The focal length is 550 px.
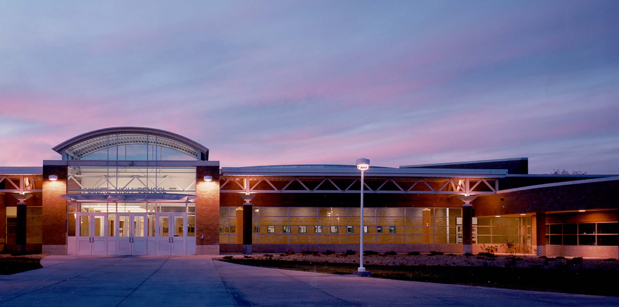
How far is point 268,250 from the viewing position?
3978cm

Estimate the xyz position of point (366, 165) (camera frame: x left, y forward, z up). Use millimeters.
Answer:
(-2299, 21875, -486)

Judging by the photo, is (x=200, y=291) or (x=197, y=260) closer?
(x=200, y=291)

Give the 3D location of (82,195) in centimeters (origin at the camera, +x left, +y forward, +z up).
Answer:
(1322, 3180, -243)

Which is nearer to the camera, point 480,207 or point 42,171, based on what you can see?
point 42,171

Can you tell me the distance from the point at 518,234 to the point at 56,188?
33.1 metres

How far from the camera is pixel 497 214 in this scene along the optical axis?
126 feet

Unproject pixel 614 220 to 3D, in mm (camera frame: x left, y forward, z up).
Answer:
(-18800, 33688, -4153)

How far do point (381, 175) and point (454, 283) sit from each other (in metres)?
18.5

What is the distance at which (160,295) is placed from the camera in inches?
520

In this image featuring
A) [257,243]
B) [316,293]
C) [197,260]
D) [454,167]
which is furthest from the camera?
[454,167]

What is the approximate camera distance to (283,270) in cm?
2239

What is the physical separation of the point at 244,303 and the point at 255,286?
3.67 metres

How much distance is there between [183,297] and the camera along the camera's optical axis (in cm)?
1302

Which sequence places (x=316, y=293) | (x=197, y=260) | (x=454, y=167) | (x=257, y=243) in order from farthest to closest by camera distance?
(x=454, y=167) > (x=257, y=243) > (x=197, y=260) > (x=316, y=293)

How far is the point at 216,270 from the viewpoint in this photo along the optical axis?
2191cm

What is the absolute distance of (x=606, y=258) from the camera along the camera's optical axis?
107ft

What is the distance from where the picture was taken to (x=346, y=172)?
35938 millimetres

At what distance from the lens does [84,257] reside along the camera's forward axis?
1169 inches

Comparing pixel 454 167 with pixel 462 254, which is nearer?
pixel 462 254

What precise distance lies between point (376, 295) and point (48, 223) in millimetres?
25679

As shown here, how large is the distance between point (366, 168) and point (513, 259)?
44.7 ft

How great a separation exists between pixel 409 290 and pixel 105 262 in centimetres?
1575
